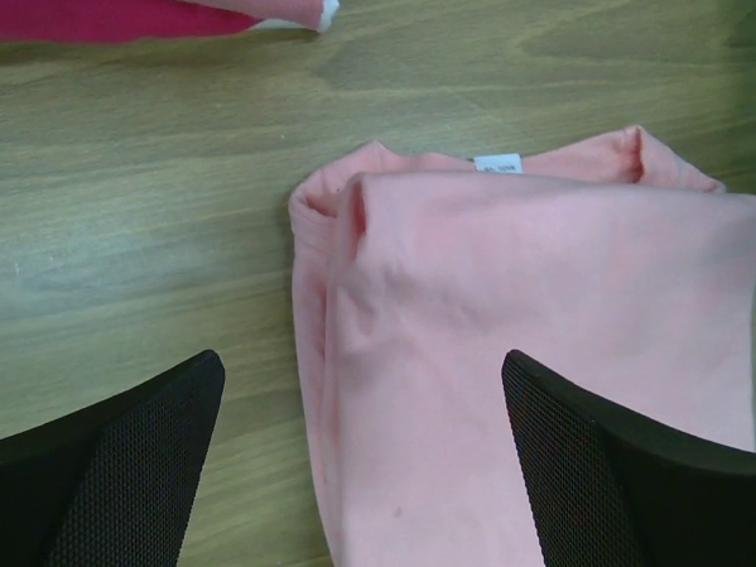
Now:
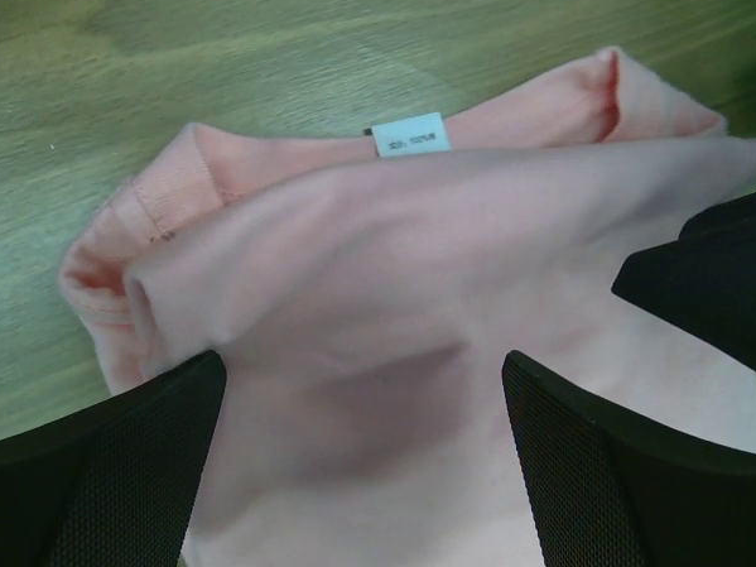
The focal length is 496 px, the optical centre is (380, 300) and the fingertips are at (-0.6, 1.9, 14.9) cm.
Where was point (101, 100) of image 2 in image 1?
[315, 114]
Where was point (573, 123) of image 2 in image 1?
[608, 174]
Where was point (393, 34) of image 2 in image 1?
[492, 98]
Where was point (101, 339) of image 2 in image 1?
[300, 253]
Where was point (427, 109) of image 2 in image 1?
[509, 148]
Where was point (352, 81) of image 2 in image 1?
[463, 124]
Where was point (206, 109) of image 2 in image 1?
[373, 128]
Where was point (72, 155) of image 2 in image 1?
[293, 143]
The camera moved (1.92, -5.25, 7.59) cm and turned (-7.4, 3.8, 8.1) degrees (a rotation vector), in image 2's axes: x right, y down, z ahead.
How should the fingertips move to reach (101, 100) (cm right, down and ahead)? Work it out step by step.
Match in image 1: (315, 114)
Lens distortion: small
Corrected for the turn = (315, 114) rotated by (7.4, -3.8, -8.1) degrees = (244, 48)
Shift in x = 244 - 101 = 143 px
Pixels from centre = 244 - 380 = -136 px
Depth = (focal length · move right - pixels from centre · move ahead) / shift = (496 · 1.92 - (-136) · 7.59) / 143 = (952.32 - (-1032.24)) / 143 = 1984.56 / 143 = 13.9 cm
Right of the camera = (x - centre x) · depth / focal length = (101 - 380) · 13.9 / 496 = -7.8 cm
Down from the camera = (y - centre y) · depth / focal length = (100 - 300) · 13.9 / 496 = -5.6 cm
Offset = (right, down, depth) - fingertips = (-7.8, -5.6, 13.9) - (-0.6, 1.9, 14.9) = (-7.2, -7.5, -1.0) cm
Would the fingertips close on that exact spot? no
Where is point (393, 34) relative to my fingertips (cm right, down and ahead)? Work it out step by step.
Match in image 1: (492, 98)
Lens distortion: small
Corrected for the turn = (492, 98) rotated by (7.4, -3.8, -8.1) degrees = (428, 9)
Shift in x = 428 - 393 = 35 px
Pixels from centre = 428 - 380 = 48 px
Depth = (focal length · move right - pixels from centre · move ahead) / shift = (496 · 1.92 - 48 · 7.59) / 35 = (952.32 - 364.32) / 35 = 588 / 35 = 16.8 cm
Right of the camera = (x - centre x) · depth / focal length = (393 - 380) · 16.8 / 496 = 0.4 cm
Down from the camera = (y - centre y) · depth / focal length = (34 - 300) · 16.8 / 496 = -9.0 cm
Offset = (right, down, depth) - fingertips = (0.4, -9.0, 16.8) - (-0.6, 1.9, 14.9) = (1.0, -10.9, 1.9) cm
Would the fingertips close on that exact spot? no
